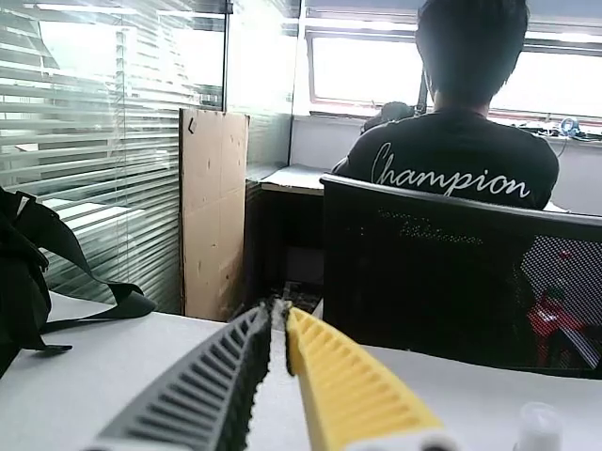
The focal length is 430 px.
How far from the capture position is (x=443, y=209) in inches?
22.17
